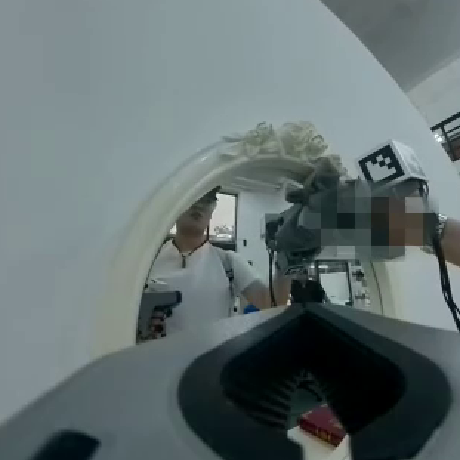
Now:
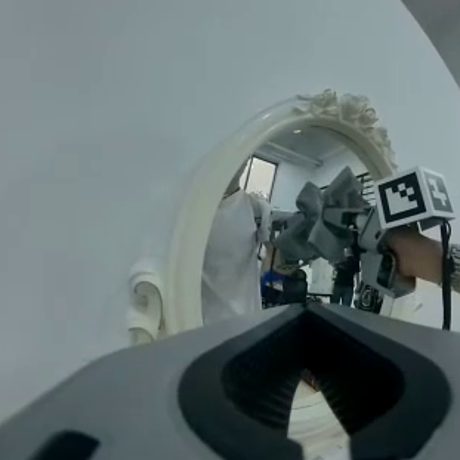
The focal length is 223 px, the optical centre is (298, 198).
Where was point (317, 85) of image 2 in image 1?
[250, 122]
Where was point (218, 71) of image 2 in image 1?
[118, 124]
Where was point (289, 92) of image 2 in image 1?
[214, 134]
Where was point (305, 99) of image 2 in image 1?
[234, 141]
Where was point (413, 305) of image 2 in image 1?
hidden
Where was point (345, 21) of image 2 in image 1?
[276, 39]
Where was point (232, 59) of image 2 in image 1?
[137, 105]
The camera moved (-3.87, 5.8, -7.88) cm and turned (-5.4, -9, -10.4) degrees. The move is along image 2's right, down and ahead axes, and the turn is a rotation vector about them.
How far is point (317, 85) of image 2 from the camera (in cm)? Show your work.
Same point in image 1: (250, 122)
Lens distortion: too large to triangulate
Estimated depth ≈ 45.5 cm
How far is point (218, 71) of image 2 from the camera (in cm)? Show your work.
Same point in image 1: (118, 124)
Lens distortion: too large to triangulate
Estimated depth ≈ 34.5 cm
